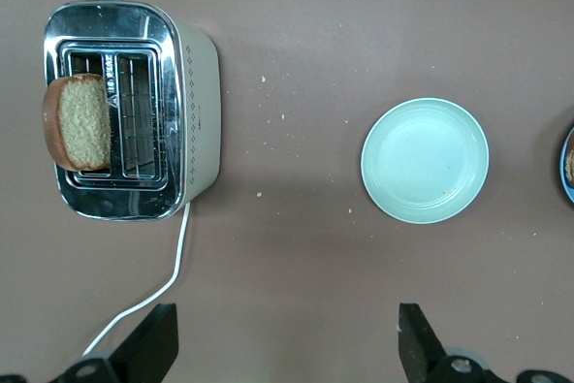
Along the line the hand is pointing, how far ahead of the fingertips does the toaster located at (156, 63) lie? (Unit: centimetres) 25.4 cm
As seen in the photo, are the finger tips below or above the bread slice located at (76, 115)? Below
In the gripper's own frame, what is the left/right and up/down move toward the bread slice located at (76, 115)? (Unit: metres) Left by 0.238 m and up by 0.098 m
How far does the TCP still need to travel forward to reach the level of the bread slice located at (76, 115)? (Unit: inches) 9.2 in
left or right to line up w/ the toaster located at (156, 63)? Left
